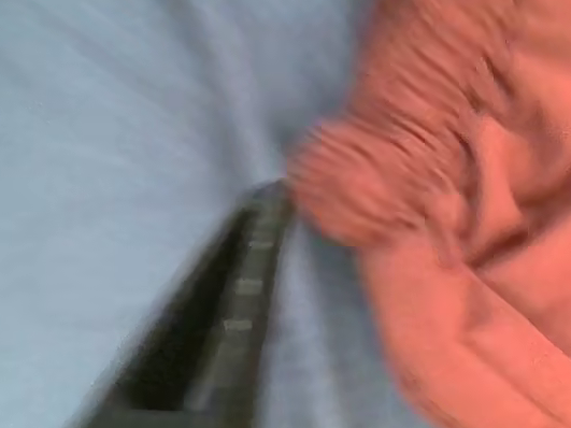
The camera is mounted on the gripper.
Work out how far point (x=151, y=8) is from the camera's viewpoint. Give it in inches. ~9.8 inches
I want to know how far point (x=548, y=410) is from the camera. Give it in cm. ~22.7 centimetres
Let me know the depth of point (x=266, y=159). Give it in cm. ~25.2 centimetres
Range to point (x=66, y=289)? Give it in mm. ~240 millimetres
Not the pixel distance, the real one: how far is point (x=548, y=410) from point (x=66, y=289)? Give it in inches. ~6.5 inches
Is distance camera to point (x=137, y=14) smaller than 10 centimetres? no
